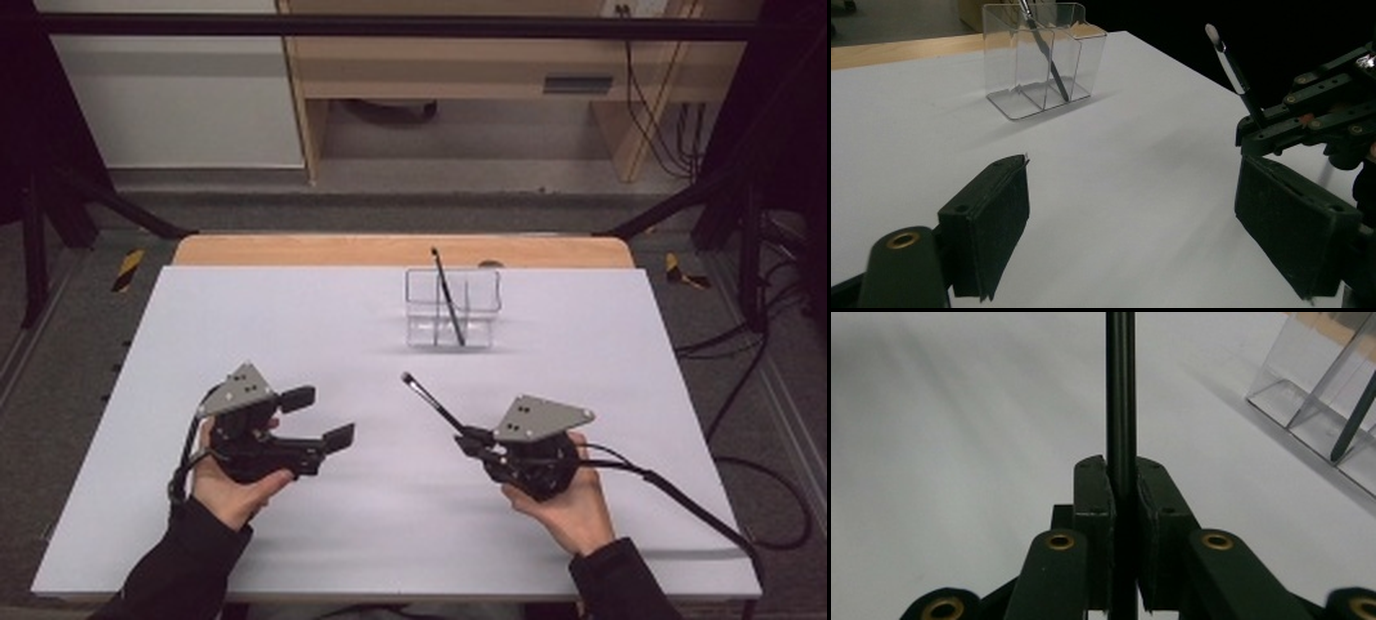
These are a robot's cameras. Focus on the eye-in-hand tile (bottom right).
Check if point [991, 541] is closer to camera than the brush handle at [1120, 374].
no
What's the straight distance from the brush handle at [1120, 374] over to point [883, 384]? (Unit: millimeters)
about 251 millimeters
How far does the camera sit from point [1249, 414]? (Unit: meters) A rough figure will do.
about 0.28 meters
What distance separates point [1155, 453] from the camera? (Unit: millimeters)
about 247 millimeters
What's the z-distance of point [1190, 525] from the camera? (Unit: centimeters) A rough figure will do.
about 7 centimeters
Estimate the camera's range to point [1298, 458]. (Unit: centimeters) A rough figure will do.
about 26 centimeters
